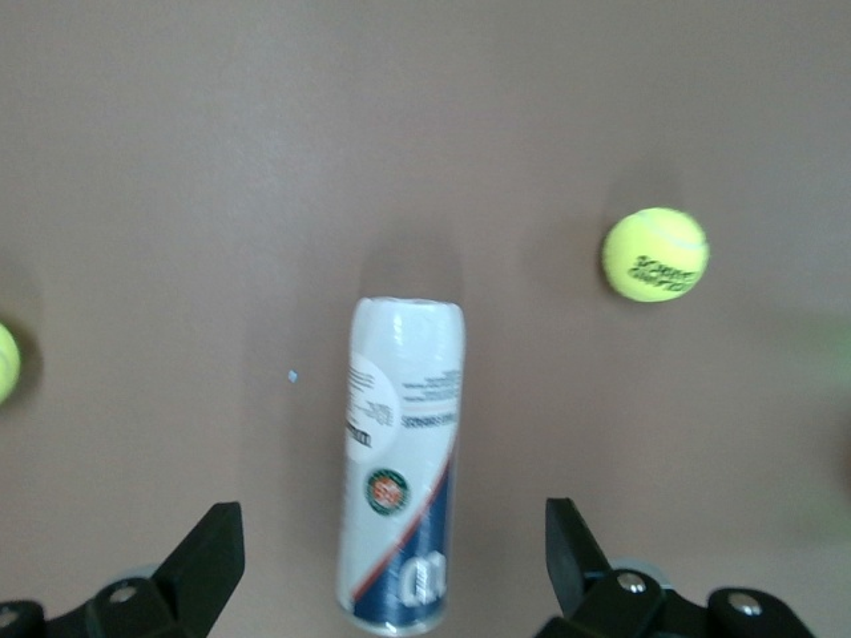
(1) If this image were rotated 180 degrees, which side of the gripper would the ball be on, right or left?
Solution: Left.
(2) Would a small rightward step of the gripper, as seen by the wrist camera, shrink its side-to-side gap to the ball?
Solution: Yes.
